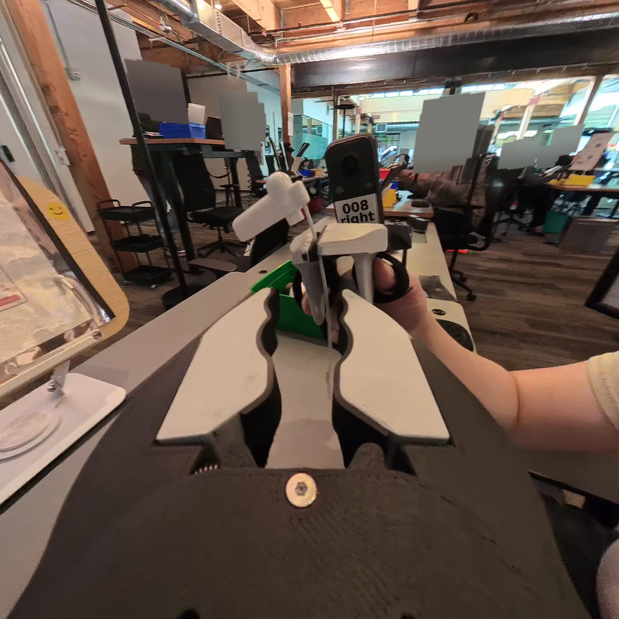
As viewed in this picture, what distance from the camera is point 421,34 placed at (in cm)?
425.1

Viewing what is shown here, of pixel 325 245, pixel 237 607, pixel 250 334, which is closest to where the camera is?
pixel 237 607

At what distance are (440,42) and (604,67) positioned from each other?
2954 millimetres

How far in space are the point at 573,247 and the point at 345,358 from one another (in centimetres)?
468.0

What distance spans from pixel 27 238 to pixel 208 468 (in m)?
0.449

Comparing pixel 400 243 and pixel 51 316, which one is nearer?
pixel 400 243

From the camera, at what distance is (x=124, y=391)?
452 mm

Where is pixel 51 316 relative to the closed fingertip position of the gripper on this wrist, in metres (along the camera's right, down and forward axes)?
(-0.336, 0.018, 0.195)

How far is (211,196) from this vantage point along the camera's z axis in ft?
9.581

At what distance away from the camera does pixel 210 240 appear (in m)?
3.790

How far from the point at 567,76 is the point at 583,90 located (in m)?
0.375

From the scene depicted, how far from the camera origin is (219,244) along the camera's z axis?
120.56 inches

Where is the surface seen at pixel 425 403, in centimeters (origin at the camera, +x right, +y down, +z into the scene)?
(3.2, 2.6, 7.1)

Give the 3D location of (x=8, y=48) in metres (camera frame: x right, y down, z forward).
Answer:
(-3.341, -2.904, 2.886)

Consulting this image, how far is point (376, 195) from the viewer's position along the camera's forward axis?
9.22 inches

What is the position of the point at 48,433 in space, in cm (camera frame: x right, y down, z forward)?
(-38.1, 18.1, 37.9)

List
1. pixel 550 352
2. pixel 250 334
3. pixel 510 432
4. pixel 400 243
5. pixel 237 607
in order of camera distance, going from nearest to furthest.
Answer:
1. pixel 237 607
2. pixel 250 334
3. pixel 400 243
4. pixel 510 432
5. pixel 550 352

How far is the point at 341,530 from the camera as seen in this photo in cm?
4.4

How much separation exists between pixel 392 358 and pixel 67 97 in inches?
129.95

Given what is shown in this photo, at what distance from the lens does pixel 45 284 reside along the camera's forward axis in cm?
33.9

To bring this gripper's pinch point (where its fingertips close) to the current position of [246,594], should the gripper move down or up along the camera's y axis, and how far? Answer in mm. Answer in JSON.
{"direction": "down", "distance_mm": 50}

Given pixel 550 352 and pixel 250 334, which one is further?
pixel 550 352

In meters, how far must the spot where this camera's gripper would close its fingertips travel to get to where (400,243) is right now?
0.079

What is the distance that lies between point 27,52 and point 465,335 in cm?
334.3

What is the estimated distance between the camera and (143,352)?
552 millimetres

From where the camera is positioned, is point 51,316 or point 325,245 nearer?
point 325,245

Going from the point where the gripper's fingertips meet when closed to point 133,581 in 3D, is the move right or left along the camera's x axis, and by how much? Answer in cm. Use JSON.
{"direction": "left", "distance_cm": 2.5}
